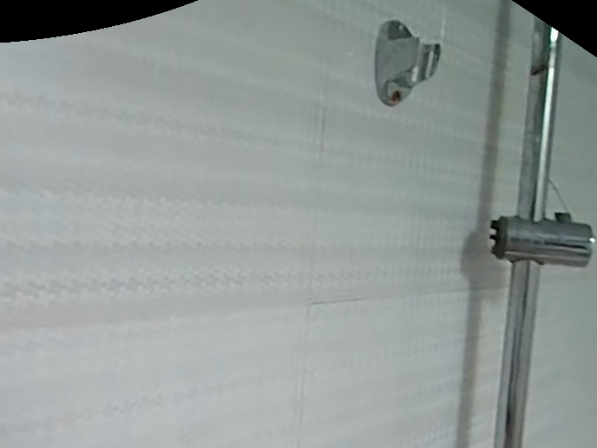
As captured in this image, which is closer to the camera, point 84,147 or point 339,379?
point 84,147

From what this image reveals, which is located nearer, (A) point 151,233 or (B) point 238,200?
(A) point 151,233

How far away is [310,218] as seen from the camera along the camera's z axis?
367mm

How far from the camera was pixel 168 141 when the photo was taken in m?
0.29

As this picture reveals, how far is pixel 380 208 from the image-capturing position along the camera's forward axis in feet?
1.35

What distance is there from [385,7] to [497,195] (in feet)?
0.69

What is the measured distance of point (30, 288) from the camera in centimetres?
25.4

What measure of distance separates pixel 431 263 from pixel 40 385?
0.33 m

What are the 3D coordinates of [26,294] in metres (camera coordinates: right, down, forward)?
(-0.134, 0.035, 0.253)

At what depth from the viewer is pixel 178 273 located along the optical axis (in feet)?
1.00

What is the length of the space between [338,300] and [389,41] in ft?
0.65

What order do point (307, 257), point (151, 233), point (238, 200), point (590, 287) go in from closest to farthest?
1. point (151, 233)
2. point (238, 200)
3. point (307, 257)
4. point (590, 287)

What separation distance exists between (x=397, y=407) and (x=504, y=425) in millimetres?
106

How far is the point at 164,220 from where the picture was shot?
29.7 cm

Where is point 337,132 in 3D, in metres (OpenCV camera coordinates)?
(0.028, -0.066, 0.369)

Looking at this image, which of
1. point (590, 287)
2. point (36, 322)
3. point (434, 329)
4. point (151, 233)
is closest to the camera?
point (36, 322)

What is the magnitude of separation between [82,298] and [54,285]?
0.02 metres

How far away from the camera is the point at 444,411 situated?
0.49 m

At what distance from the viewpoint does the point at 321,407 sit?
0.39 metres

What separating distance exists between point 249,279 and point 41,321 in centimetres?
12.7

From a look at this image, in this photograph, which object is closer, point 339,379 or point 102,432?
point 102,432

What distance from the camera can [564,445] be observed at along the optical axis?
2.679 ft

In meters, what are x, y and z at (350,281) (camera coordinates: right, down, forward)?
(0.040, 0.045, 0.401)
